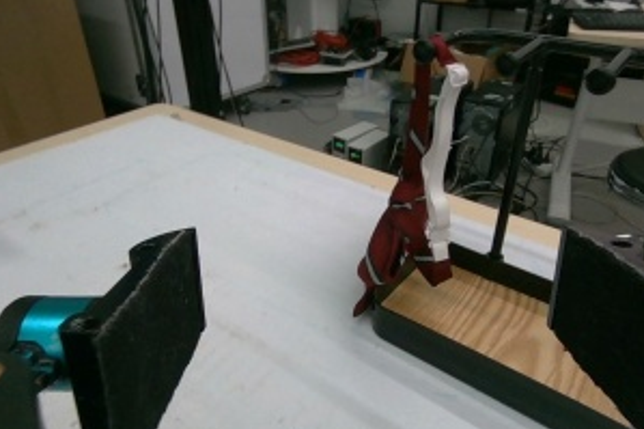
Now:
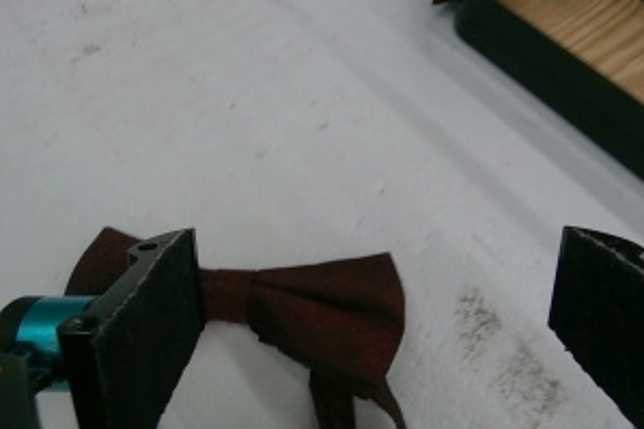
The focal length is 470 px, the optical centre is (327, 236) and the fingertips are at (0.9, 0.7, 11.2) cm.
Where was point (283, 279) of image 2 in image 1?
out of view
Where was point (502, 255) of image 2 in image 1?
out of view
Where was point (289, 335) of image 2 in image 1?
out of view
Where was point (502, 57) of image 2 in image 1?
[415, 348]
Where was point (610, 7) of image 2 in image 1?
[476, 292]
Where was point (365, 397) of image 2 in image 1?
out of view
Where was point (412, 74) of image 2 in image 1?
[352, 375]
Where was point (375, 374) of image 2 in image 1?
out of view
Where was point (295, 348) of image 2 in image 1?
out of view
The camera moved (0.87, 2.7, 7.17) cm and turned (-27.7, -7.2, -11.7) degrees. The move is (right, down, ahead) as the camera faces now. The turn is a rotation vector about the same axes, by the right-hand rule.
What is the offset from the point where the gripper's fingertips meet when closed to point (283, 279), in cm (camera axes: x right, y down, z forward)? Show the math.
In image 1: out of view, so can't triangulate
Depth by eye ~ 16.1 cm
Right of the camera = (x - centre x) * depth / focal length = (283 - 327) * 16.1 / 470 = -1.5 cm
Down from the camera = (y - centre y) * depth / focal length = (279 - 236) * 16.1 / 470 = 1.5 cm
From the fingertips = (right, down, depth) - fingertips = (-1.5, 1.5, 16.1) - (0.9, 0.7, 11.2) = (-2.4, 0.8, 4.9) cm
Between the fingers? no
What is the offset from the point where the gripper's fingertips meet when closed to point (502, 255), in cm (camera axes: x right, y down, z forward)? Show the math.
In image 1: out of view, so can't triangulate
Depth by eye ~ 18.9 cm
Right of the camera = (x - centre x) * depth / focal length = (502 - 327) * 18.9 / 470 = 7.0 cm
Down from the camera = (y - centre y) * depth / focal length = (255 - 236) * 18.9 / 470 = 0.8 cm
From the fingertips = (right, down, depth) - fingertips = (7.0, 0.8, 18.9) - (0.9, 0.7, 11.2) = (6.1, 0.1, 7.7) cm
Between the fingers? no
